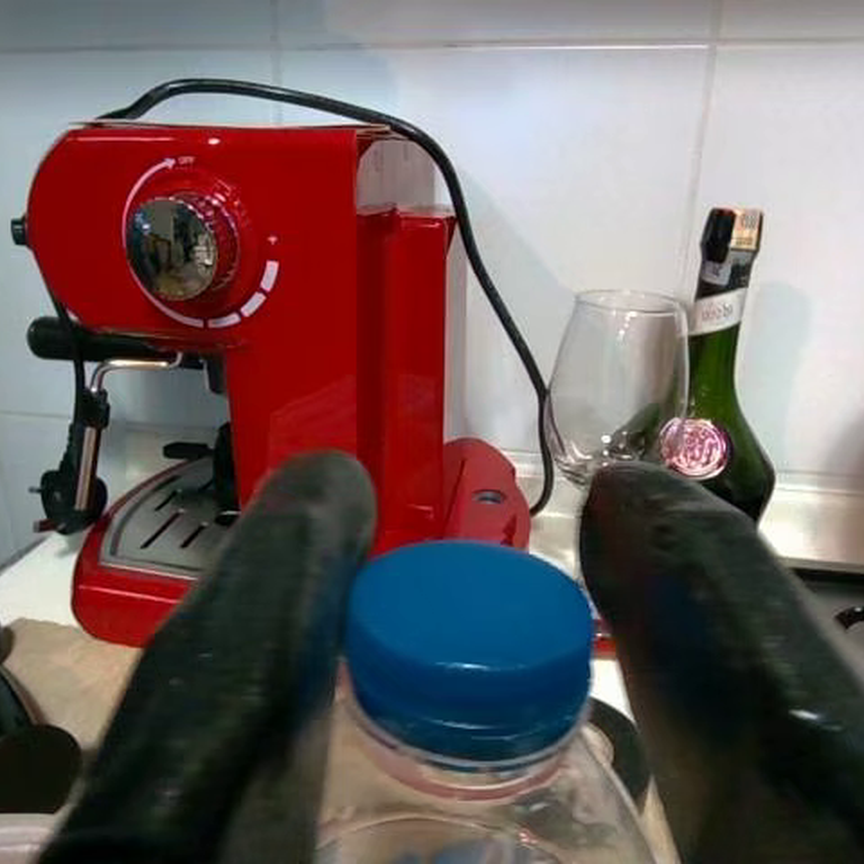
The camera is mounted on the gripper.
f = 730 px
The red coffee machine at pixel column 288, row 261 reaches the bottle at pixel column 463, row 764 after moving, by the camera's directions, 6.0 cm right, 10.7 cm down and 24.5 cm back.
compared to the blue cap at pixel column 468, row 634, the red coffee machine at pixel column 288, row 261 is more to the left in this shot.
Judged by distance to the camera, the red coffee machine at pixel column 288, row 261 versus the blue cap at pixel column 468, row 634 is farther.
In image terms, the vertical direction the blue cap at pixel column 468, row 634 must move to reach the bottle is down.
